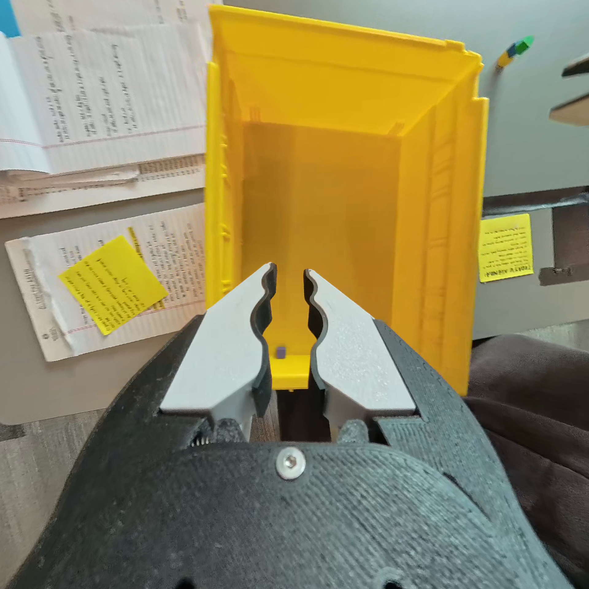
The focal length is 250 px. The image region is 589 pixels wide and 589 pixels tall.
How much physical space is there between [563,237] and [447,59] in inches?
11.57

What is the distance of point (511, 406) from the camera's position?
27.9cm

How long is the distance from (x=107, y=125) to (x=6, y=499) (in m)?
1.506

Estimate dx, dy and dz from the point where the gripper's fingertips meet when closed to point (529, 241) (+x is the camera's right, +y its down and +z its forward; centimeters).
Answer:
(30.7, -5.5, 17.1)

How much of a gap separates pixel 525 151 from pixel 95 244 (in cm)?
52.0

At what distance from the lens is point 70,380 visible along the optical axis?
266mm

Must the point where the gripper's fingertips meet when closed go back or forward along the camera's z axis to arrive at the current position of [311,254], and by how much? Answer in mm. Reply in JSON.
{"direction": "forward", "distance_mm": 136}

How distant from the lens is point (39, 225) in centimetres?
25.1

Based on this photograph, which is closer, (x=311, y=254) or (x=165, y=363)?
(x=165, y=363)

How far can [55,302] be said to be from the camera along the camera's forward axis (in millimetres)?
255

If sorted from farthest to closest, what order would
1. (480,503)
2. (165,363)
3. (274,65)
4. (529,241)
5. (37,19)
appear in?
(529,241), (37,19), (274,65), (165,363), (480,503)

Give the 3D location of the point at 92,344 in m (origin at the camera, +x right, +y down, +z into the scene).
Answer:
(-0.216, 0.053, 0.264)

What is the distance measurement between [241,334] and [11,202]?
322mm

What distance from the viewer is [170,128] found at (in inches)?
10.15

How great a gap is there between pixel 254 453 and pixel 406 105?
1.031 feet

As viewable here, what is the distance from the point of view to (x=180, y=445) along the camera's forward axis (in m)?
0.056

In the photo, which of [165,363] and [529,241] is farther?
[529,241]

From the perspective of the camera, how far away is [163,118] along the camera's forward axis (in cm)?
25.6

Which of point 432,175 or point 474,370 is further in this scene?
point 474,370

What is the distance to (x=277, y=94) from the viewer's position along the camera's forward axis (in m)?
0.233

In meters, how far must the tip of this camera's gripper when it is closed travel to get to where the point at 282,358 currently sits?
0.159

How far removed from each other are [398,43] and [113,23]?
27.8 cm

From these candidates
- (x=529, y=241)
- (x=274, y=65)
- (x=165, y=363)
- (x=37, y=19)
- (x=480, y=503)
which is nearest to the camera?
(x=480, y=503)

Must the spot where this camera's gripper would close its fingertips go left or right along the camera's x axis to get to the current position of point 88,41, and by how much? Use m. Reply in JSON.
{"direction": "left", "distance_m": 0.201}

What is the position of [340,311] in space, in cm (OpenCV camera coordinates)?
(1.8, 0.7, 9.9)

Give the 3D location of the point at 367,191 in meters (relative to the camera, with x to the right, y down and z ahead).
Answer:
(0.086, -0.122, 0.291)

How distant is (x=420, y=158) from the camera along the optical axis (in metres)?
0.262
